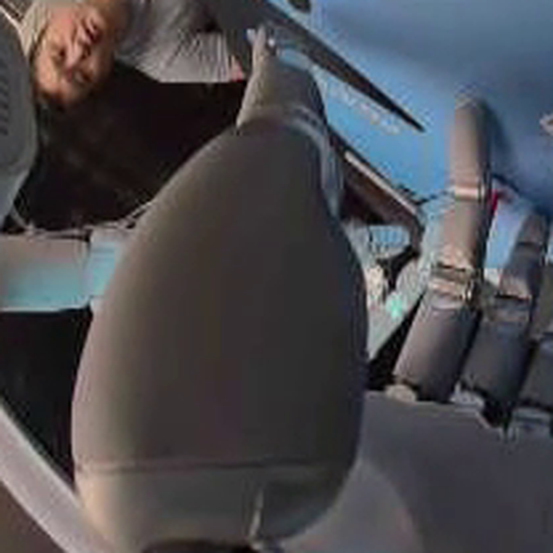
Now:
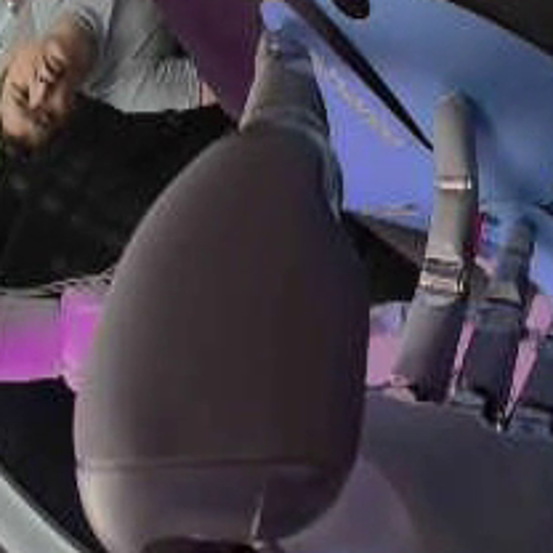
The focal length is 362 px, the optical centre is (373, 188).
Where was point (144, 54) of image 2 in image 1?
[178, 26]
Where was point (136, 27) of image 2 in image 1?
[173, 0]
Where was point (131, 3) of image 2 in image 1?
out of view
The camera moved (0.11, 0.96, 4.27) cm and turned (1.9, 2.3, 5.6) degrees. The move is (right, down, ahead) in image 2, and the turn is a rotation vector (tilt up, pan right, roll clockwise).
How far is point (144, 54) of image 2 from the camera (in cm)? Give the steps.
Match in image 1: (178, 26)
Lens distortion: too large to triangulate
Depth ≈ 75.6 cm
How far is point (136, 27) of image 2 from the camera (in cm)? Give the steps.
Match in image 1: (173, 0)
Lens distortion: too large to triangulate
Depth ≈ 72.4 cm
